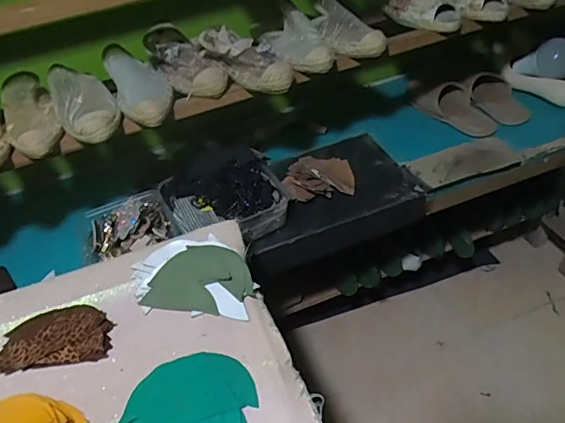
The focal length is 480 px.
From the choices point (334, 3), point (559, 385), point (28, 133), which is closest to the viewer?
point (28, 133)

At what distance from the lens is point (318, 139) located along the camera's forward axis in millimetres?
1057

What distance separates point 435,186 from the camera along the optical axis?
0.89m

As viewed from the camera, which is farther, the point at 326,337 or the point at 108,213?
the point at 326,337

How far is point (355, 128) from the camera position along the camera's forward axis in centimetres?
103.7

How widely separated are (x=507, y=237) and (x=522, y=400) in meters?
0.49

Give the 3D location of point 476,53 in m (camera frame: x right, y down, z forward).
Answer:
(0.458, -0.374, 1.131)

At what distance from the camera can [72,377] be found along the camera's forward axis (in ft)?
1.85

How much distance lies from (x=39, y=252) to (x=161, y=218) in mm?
229

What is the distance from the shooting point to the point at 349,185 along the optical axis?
35.88 inches

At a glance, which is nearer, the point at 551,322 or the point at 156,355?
the point at 156,355

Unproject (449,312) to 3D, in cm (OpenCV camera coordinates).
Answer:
(47.3, 28.7, 135.9)

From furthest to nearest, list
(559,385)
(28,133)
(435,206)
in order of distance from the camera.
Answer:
(559,385)
(435,206)
(28,133)

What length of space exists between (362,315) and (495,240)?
47.8 centimetres

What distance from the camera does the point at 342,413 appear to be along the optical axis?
1215mm

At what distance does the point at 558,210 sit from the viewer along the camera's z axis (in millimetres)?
1287

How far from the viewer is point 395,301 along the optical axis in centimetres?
140.5

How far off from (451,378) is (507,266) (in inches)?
16.05

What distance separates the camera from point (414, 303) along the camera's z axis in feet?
4.54

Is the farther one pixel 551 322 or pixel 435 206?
pixel 551 322

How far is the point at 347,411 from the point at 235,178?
0.73 metres

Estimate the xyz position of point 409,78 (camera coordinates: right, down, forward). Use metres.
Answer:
(0.307, -0.322, 1.157)

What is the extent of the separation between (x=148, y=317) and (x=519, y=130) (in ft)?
2.64
